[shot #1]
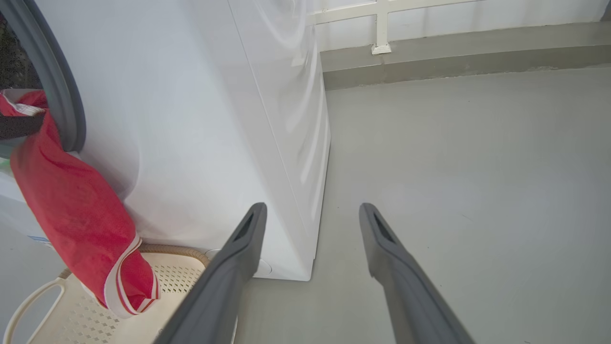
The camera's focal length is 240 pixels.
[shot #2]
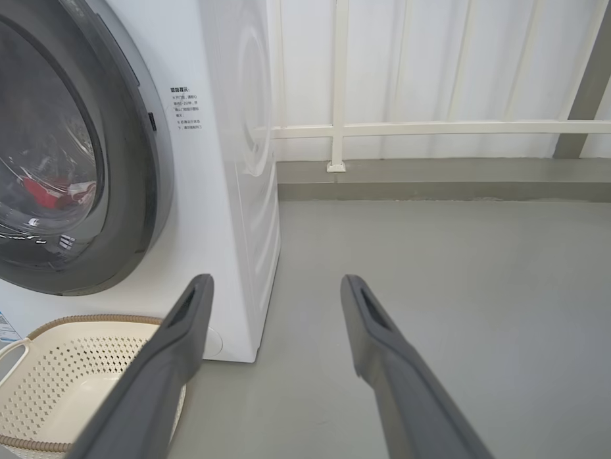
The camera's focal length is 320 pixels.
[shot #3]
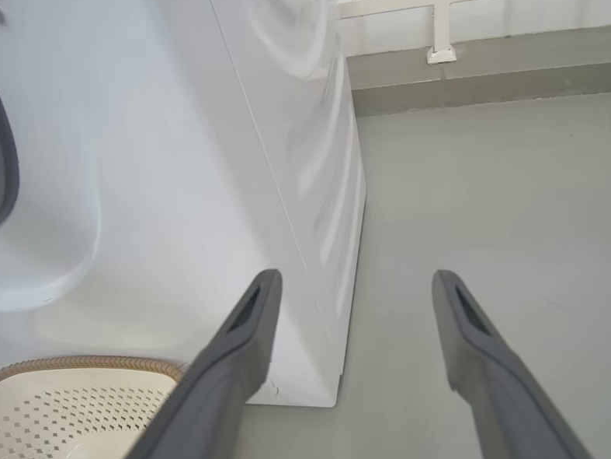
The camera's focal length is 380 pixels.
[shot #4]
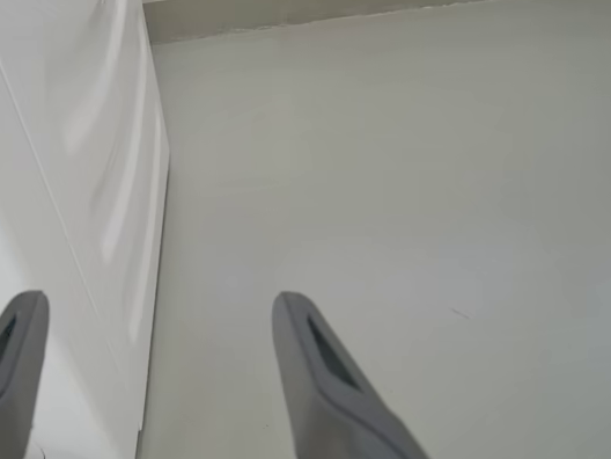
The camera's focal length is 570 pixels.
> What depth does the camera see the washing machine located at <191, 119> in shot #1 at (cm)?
17.2cm
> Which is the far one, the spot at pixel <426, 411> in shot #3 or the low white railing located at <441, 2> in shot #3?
The low white railing located at <441, 2> in shot #3
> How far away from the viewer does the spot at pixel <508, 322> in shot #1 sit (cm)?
29.4cm
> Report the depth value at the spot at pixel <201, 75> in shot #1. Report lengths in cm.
14.6cm
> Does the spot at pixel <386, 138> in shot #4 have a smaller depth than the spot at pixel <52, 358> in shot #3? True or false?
False
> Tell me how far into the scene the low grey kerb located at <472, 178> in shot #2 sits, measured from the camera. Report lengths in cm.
109.3cm
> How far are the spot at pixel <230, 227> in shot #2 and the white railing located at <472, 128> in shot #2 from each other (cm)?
99.2cm
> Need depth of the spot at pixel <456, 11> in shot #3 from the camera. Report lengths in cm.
87.0cm
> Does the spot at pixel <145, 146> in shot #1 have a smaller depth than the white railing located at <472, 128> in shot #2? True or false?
True
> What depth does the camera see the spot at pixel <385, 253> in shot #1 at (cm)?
7.9cm
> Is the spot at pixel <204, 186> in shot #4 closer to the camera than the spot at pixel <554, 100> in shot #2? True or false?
True
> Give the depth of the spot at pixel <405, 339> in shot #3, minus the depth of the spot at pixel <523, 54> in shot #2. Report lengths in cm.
-52.8cm
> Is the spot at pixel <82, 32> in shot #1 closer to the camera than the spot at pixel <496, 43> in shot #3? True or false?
True
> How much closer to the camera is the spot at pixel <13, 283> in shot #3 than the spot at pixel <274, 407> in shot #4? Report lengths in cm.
9.0cm
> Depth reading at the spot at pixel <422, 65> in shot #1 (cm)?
74.2cm
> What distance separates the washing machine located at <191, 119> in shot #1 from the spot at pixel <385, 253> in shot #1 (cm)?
15.9cm
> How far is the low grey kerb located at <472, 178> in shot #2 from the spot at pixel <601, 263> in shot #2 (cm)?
40.6cm
